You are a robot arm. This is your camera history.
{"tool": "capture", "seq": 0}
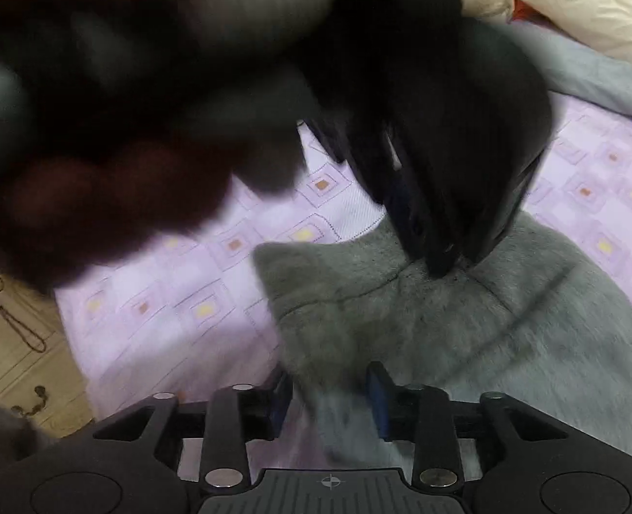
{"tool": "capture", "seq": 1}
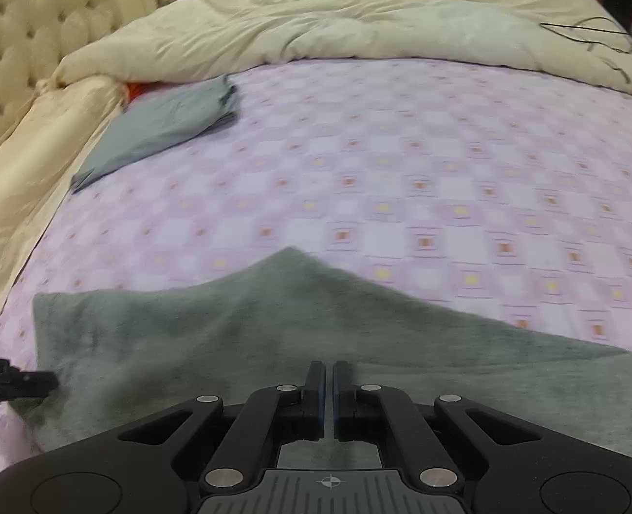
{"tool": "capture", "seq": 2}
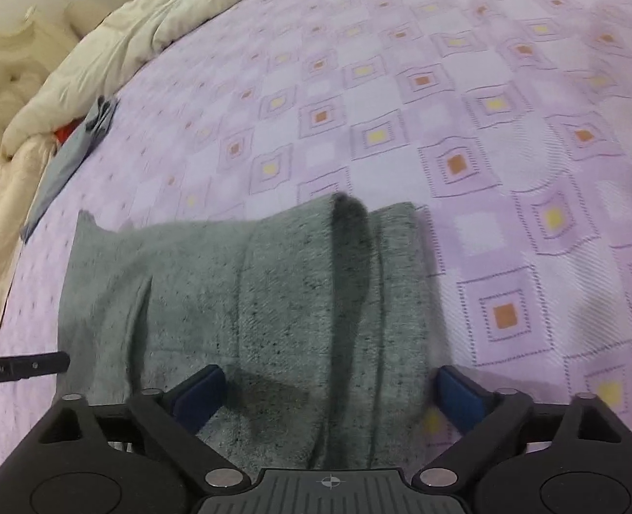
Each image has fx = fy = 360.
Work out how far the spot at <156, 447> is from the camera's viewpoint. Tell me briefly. That's 6.5 cm.
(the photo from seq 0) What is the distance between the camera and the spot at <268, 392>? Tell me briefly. About 9.6 cm.
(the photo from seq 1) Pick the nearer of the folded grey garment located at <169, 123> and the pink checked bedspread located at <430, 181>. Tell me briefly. The pink checked bedspread sits closer.
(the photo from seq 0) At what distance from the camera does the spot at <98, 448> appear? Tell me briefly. Maybe 5.8 cm.
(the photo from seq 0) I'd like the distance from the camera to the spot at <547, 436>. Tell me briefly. Approximately 6.4 cm.
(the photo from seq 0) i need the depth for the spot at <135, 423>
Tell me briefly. It's about 7.5 cm away.
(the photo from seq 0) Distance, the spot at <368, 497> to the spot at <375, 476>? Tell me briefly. Estimated: 0.6 cm.
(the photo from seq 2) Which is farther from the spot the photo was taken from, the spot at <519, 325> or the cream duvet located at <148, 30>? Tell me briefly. The cream duvet located at <148, 30> is the more distant one.
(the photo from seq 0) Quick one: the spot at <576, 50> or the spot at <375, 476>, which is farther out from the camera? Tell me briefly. The spot at <576, 50>, I'd say.
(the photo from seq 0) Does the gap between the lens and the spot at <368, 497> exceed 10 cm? No.
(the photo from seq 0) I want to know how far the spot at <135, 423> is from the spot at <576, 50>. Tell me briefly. Somewhere around 56.9 cm.
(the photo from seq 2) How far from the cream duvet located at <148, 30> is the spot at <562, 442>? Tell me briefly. Roughly 95.6 cm.
